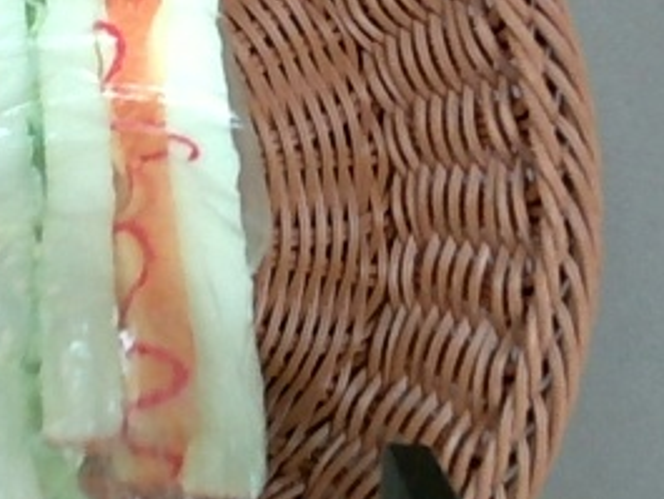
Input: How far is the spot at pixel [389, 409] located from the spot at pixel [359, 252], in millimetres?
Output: 41
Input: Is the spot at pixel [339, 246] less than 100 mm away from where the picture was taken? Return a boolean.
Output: false
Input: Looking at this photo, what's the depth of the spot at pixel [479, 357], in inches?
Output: 9.6
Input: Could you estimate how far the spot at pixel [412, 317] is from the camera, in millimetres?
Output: 262
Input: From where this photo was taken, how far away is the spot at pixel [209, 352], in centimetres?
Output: 15.7
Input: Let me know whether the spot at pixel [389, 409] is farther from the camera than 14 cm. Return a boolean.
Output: true
